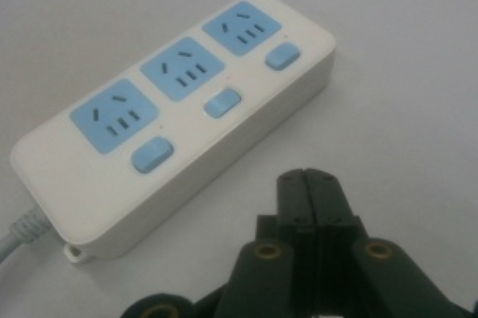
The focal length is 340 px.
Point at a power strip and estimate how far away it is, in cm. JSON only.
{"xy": [122, 157], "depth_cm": 15.3}
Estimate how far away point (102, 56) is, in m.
0.22
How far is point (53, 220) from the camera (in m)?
0.14
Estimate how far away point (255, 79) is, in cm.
17.2
